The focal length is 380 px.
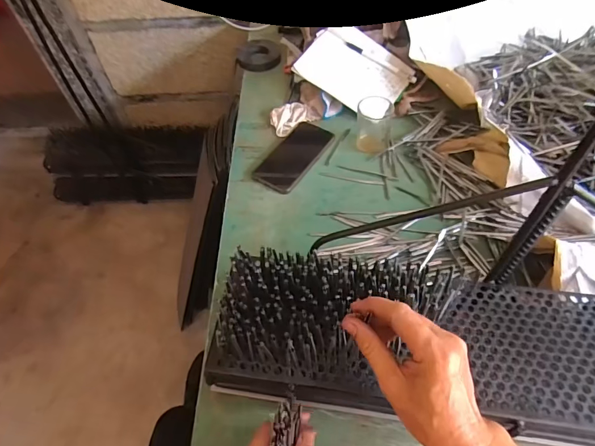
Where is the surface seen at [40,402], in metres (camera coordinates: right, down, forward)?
(-0.695, 0.485, 1.018)

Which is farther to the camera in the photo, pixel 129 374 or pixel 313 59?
pixel 129 374

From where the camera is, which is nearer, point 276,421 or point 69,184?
point 276,421

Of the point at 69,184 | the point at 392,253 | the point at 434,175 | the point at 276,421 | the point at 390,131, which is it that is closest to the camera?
the point at 276,421

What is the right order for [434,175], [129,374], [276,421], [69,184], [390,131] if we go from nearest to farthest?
[276,421] < [434,175] < [390,131] < [129,374] < [69,184]

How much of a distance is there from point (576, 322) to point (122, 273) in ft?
3.827

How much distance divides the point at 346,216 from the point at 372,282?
8.78 inches

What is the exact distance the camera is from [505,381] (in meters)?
0.367

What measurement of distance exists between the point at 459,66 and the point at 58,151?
122.5 centimetres

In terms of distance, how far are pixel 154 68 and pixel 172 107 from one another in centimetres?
14.9

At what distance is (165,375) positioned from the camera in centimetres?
106.1

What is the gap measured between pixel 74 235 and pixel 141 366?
54.0 centimetres

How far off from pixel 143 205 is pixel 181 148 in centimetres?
28.5

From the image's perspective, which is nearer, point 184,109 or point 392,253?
point 392,253

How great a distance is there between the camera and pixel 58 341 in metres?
1.119

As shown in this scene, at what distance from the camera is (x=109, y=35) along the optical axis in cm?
107.6

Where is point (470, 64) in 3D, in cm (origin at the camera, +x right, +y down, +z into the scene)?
(36.2, -33.2, 80.5)

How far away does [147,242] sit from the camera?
1.254 metres

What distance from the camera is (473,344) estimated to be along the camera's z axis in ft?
1.286

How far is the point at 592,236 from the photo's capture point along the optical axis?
53.3 cm

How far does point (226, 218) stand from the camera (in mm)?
603

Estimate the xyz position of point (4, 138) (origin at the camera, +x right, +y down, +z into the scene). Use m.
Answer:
(-1.072, -0.311, 1.380)

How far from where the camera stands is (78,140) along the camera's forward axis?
3.967 feet
